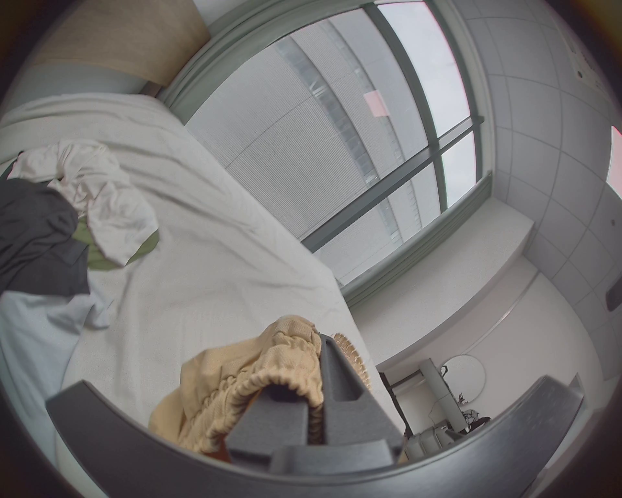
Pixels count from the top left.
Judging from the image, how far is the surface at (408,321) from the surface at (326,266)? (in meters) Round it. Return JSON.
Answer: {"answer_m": 1.1}
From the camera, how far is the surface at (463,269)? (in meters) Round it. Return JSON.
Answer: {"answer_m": 1.5}
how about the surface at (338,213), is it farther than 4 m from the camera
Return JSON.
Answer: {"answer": false}
